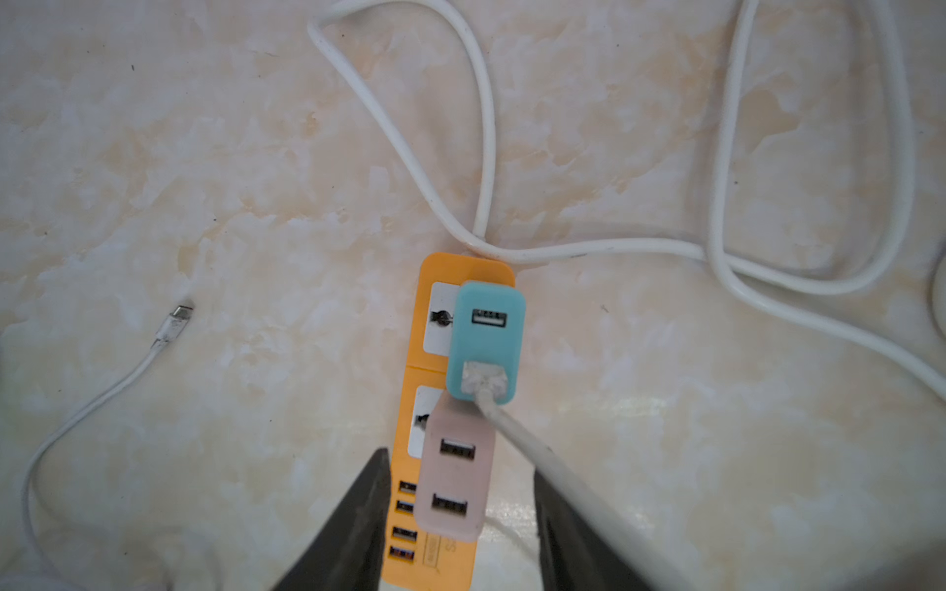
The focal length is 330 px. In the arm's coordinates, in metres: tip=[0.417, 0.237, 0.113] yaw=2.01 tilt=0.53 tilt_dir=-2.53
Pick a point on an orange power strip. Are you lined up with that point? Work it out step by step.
Orange power strip: at (428, 563)
Where the gripper would land: (471, 436)
Gap right in the image ≈ -0.022 m
Gap up in the image ≈ -0.070 m
Image right, in the arm's axes = (cos(yaw), sin(yaw)) = (cos(2.01), sin(2.01)) = (-0.425, 0.905)
Image up, in the arm's axes = (-sin(yaw), cos(yaw)) = (-0.905, -0.425)
Move = gap right * image right + gap up * image up = -0.022 * (-0.425, 0.905) + (-0.070) * (-0.905, -0.425) = (0.073, 0.010) m
Goal = tip + move = (0.417, 0.237) + (0.073, 0.010) = (0.490, 0.247) m
Length of the move = sqrt(0.073^2 + 0.010^2) = 0.074 m
Lined up (within 0.02 m)? 0.074 >= 0.02, so no
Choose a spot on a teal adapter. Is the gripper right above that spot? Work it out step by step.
Teal adapter: at (490, 304)
Where the gripper would land: (471, 436)
Gap right in the image ≈ 0.008 m
Gap up in the image ≈ 0.045 m
Image right, in the arm's axes = (cos(yaw), sin(yaw)) = (cos(2.01), sin(2.01)) = (-0.425, 0.905)
Image up, in the arm's axes = (-sin(yaw), cos(yaw)) = (-0.905, -0.425)
Move = gap right * image right + gap up * image up = 0.008 * (-0.425, 0.905) + 0.045 * (-0.905, -0.425) = (-0.044, -0.012) m
Goal = tip + move = (0.417, 0.237) + (-0.044, -0.012) = (0.373, 0.225) m
Length of the move = sqrt((-0.044)^2 + (-0.012)^2) = 0.046 m
Lined up (within 0.02 m)? 0.046 >= 0.02, so no
